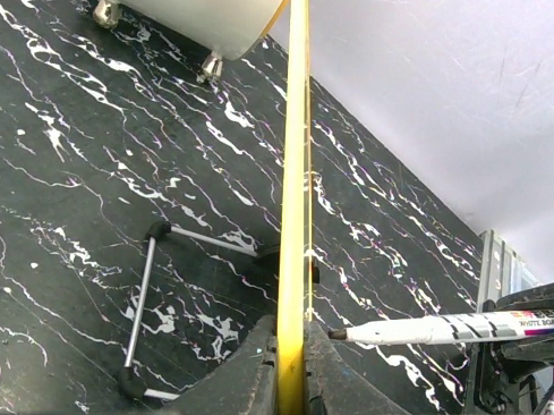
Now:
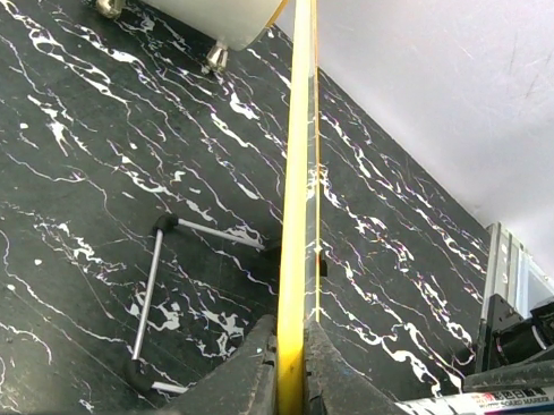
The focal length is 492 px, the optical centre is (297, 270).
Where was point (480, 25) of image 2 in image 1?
[471, 36]
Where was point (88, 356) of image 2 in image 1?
[84, 358]
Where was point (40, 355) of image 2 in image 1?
[35, 357]
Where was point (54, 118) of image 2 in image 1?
[51, 125]
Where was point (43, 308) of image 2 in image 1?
[39, 311]
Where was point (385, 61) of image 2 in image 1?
[378, 72]
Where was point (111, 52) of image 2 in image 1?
[108, 61]
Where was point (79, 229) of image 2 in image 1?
[75, 234]
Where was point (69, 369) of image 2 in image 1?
[65, 370]
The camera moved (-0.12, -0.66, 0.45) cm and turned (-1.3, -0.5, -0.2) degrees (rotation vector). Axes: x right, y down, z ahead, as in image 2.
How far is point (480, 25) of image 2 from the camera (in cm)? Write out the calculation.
In image 1: (471, 36)
Lens distortion: small
Corrected for the turn = (471, 36) rotated by (1.3, 0.5, 0.2) degrees = (479, 22)
Disparity in y = 22 - 25 = -3 px, too small to triangulate
Depth ≈ 68.0 cm
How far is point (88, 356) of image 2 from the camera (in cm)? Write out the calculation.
In image 1: (84, 358)
Lens distortion: small
Corrected for the turn = (84, 358) rotated by (1.3, 0.5, 0.2) degrees = (90, 345)
Disparity in y = 345 - 356 = -11 px
Pixels from centre = 345 - 270 = 75 px
Depth = (focal length · move down - pixels from centre · move ahead) / disparity = (492 · (-0.66) - 75 · 0.45) / (-11) = (-324.72 - 33.75) / (-11) = -358.47 / (-11) = 32.6 cm
